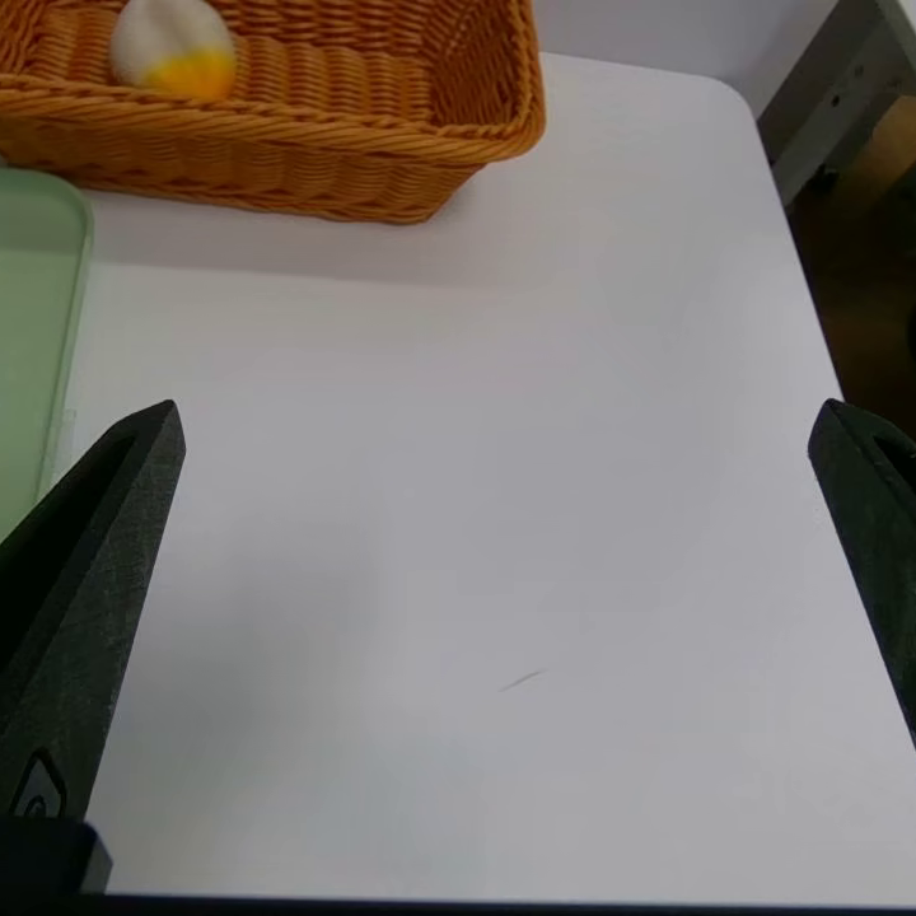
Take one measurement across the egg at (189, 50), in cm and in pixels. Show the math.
Real size ≈ 6.1 cm
Edges: (111, 50), (234, 50)
Size in the image = 234 - 111 = 123 px
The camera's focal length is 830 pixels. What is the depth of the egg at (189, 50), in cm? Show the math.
Depth = focal length * real size / size in the image = 830 * 6.1 / 123 = 41.2 cm
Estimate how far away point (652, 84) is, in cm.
54.5
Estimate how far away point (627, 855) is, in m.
0.320
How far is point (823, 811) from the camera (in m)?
0.343
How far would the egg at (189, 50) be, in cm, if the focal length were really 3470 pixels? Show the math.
Depth = focal length * real size / size in the image = 3470 * 6.1 / 123 = 172.1 cm
